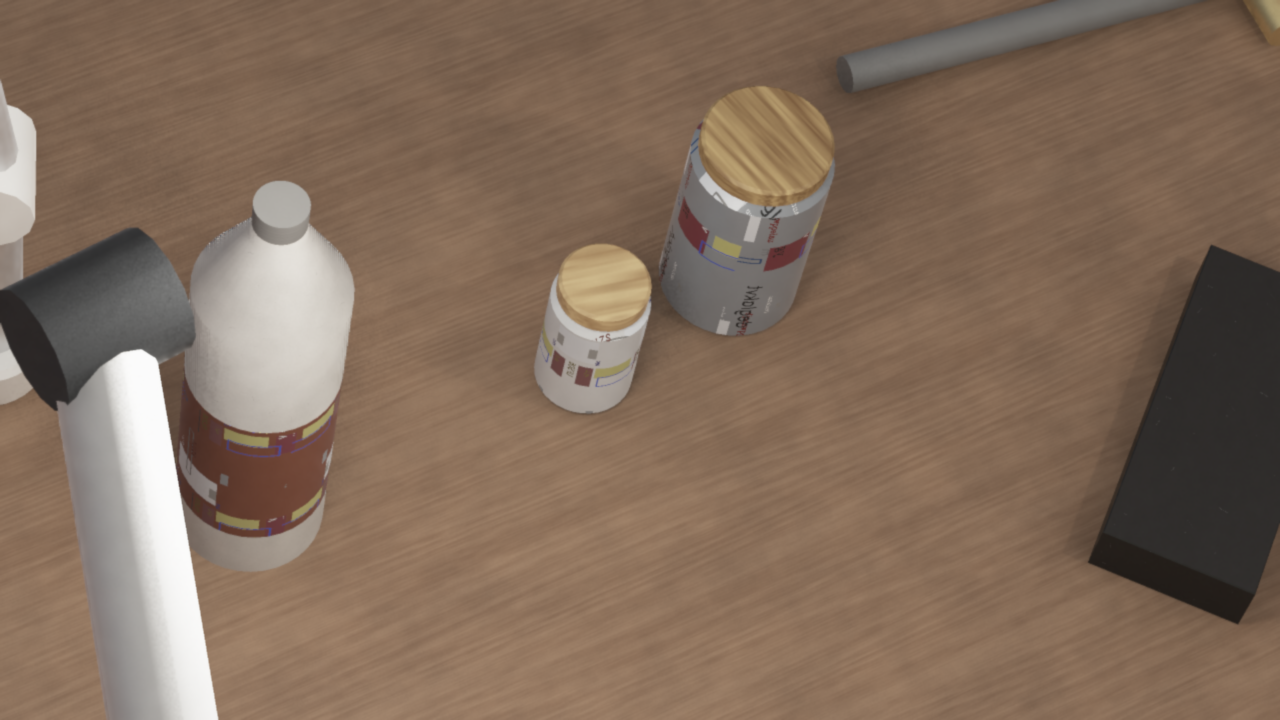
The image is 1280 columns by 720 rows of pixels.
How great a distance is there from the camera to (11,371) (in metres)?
2.18

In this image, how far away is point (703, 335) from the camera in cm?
230.4

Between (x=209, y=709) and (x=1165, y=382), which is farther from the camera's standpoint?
(x=1165, y=382)

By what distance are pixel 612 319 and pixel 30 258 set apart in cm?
36.8

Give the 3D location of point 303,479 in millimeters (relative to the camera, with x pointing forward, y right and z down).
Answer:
(2100, -190, 67)

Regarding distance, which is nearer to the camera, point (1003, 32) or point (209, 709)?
point (209, 709)

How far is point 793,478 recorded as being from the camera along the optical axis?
225.7 cm

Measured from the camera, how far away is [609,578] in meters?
2.20

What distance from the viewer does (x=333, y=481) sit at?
220.9 cm

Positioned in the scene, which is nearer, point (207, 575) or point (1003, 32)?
point (207, 575)

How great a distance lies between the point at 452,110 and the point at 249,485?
378mm

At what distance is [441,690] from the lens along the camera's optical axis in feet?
7.04

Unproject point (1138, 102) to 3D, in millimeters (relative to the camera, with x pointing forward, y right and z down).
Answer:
(2454, 329, -170)

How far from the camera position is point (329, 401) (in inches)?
80.71

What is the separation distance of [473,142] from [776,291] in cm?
23.0

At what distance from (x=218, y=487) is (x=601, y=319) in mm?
247

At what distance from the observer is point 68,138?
231.5 centimetres
